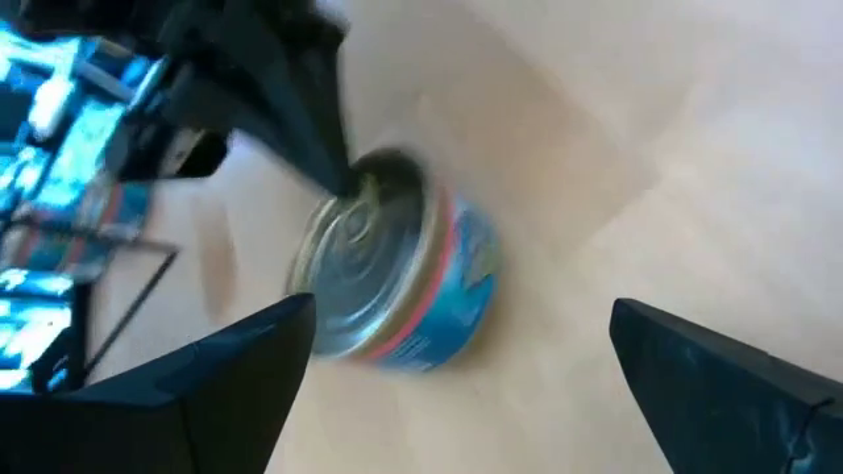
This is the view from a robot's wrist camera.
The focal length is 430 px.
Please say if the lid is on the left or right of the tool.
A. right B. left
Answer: B.
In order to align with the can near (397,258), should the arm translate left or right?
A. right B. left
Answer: B.
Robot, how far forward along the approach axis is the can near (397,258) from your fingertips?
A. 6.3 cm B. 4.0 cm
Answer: B.
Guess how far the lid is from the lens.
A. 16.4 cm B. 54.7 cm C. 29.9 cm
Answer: A.
